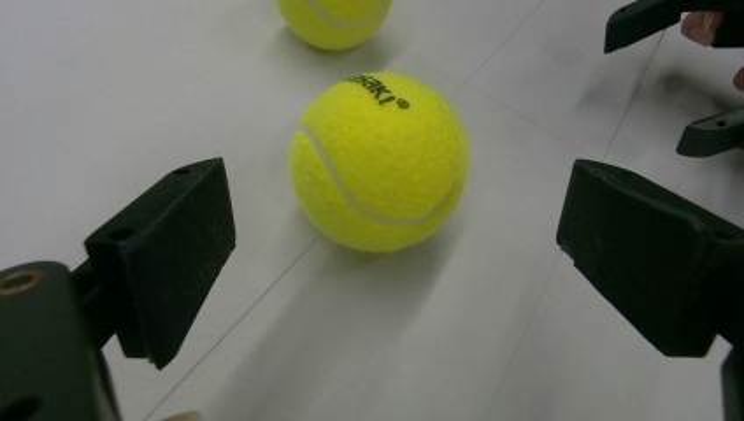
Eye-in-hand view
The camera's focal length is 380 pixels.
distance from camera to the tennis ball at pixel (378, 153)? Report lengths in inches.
I'd say 4.5 in.
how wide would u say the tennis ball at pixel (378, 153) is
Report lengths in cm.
Approximately 5.9 cm.
